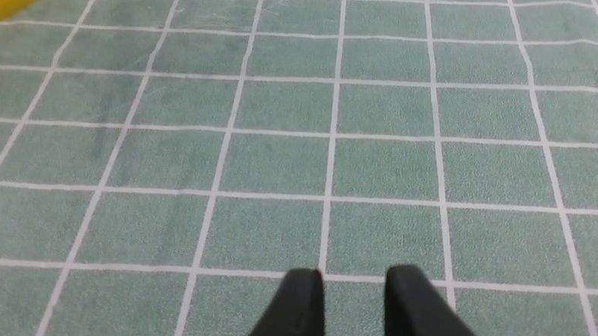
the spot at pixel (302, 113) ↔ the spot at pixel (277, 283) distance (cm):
9.7
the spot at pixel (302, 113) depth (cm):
32.8
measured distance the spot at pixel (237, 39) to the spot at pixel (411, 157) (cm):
12.7
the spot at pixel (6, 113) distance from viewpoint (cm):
33.7
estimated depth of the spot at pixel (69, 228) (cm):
28.3
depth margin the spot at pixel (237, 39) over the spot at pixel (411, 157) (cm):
7.1
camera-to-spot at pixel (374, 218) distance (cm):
28.0
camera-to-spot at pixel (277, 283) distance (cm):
26.0
